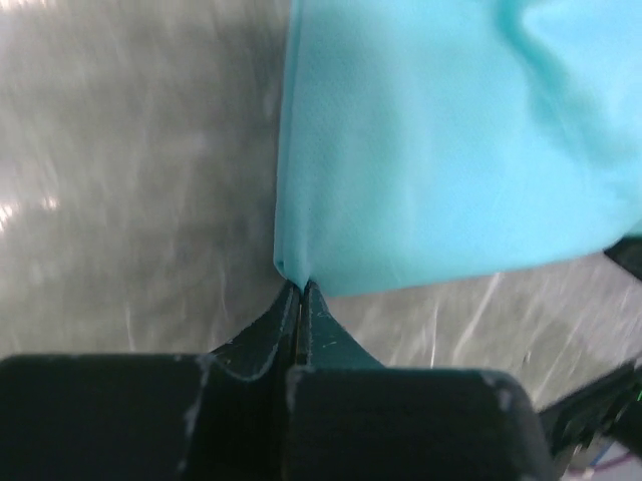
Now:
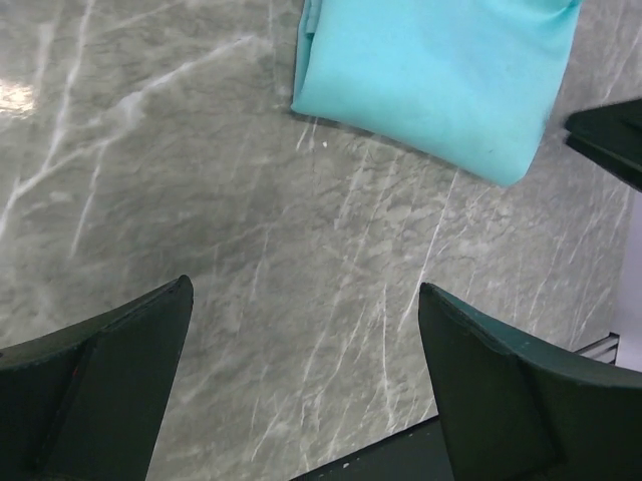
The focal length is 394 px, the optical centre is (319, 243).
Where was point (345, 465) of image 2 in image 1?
out of view
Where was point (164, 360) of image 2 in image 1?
on the gripper
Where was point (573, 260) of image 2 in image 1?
out of view
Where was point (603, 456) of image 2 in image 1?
on the gripper
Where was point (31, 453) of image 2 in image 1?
on the gripper
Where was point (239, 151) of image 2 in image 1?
[137, 136]
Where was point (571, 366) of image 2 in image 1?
on the gripper
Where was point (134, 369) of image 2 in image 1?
on the gripper
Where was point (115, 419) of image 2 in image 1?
on the gripper
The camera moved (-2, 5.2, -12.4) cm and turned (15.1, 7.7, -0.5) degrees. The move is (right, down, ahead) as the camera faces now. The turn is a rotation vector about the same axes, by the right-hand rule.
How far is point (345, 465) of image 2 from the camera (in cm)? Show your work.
Match in image 1: out of view, so can't triangulate
Estimated depth ≈ 33.1 cm
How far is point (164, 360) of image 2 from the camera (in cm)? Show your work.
Match in image 1: it moves with the camera, so can't triangulate
Estimated depth ≈ 12.3 cm
